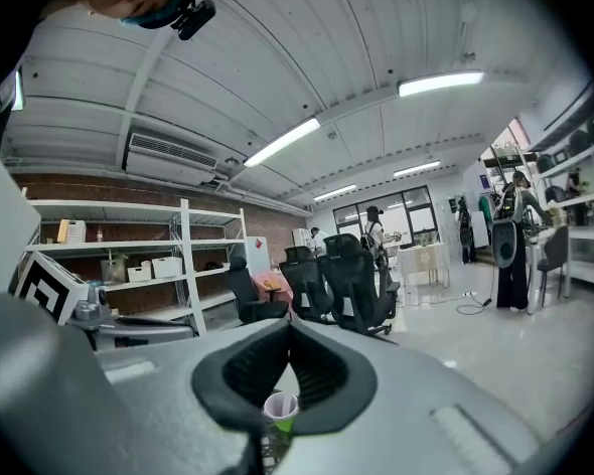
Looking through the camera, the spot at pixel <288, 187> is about 4.14 m away.
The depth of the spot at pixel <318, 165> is 3.26 m.
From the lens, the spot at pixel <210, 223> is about 2.58 m away.
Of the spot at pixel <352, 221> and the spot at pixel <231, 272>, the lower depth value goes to the spot at pixel <231, 272>.
